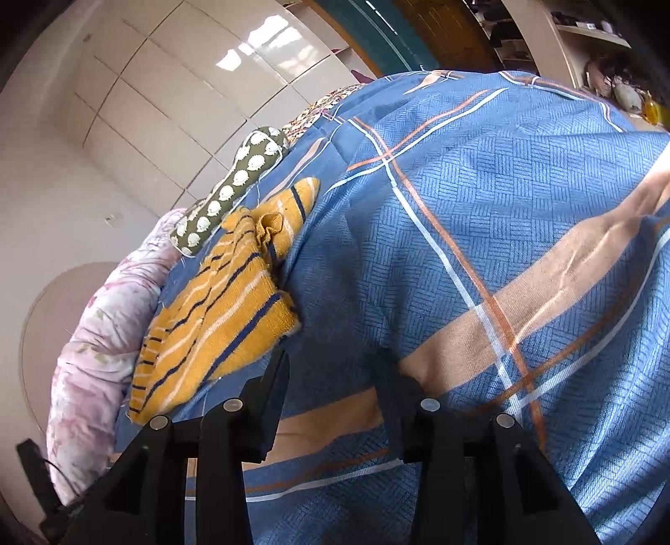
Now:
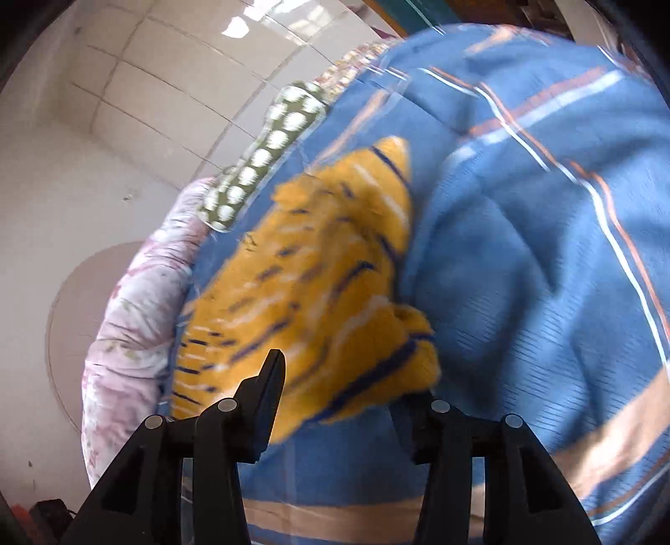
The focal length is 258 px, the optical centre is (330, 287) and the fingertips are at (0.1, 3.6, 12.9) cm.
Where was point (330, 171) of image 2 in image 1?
[264, 206]
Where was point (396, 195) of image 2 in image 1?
[293, 219]
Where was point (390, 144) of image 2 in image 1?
[304, 183]
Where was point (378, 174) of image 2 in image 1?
[287, 206]
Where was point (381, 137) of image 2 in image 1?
[302, 178]
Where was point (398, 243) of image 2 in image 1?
[282, 251]
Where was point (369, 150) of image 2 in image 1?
[290, 189]
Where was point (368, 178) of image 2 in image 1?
[280, 209]
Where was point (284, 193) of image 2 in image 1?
[226, 223]
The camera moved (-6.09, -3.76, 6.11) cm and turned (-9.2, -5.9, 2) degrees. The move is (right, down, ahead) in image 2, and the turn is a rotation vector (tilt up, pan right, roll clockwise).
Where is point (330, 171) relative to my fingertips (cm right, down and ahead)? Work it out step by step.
In image 1: (264, 206)
Lens distortion: too large to triangulate
Depth ~ 26.3 cm
Right of the camera ~ -0.1 cm
Down from the camera ~ -12.8 cm
From the fingertips = (right, down, depth) - fingertips = (-0.1, -12.8, 26.3) - (0.1, 3.6, 12.9) = (-0.2, -16.4, 13.4) cm
Between the fingers? no
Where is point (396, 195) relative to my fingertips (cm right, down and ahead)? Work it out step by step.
In image 1: (293, 219)
Lens distortion: too large to triangulate
Depth ~ 16.9 cm
Right of the camera ~ 4.6 cm
Down from the camera ~ -6.5 cm
From the fingertips = (right, down, depth) - fingertips = (4.6, -6.5, 16.9) - (0.1, 3.6, 12.9) = (4.5, -10.1, 4.0) cm
Between the fingers? no
